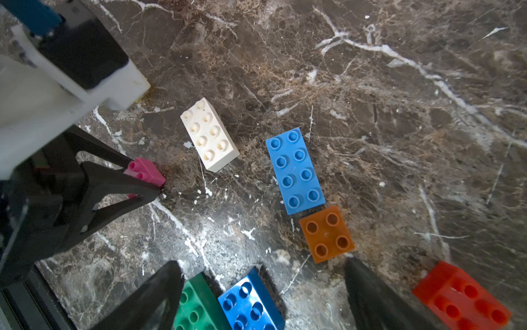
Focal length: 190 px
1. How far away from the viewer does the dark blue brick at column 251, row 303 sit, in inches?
Approx. 6 inches.
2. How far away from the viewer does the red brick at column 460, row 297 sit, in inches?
Approx. 5 inches.
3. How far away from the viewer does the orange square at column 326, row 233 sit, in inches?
Approx. 6 inches.
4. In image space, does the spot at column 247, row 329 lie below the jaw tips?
Yes.
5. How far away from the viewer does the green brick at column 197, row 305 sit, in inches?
Approx. 6 inches.
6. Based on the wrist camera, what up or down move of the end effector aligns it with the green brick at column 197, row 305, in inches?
Down by 3 inches.
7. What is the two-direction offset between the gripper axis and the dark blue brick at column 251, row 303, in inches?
Left by 0 inches, then down by 3 inches.
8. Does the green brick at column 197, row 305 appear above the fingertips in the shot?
No.
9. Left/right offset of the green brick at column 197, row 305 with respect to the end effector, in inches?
Left by 2 inches.
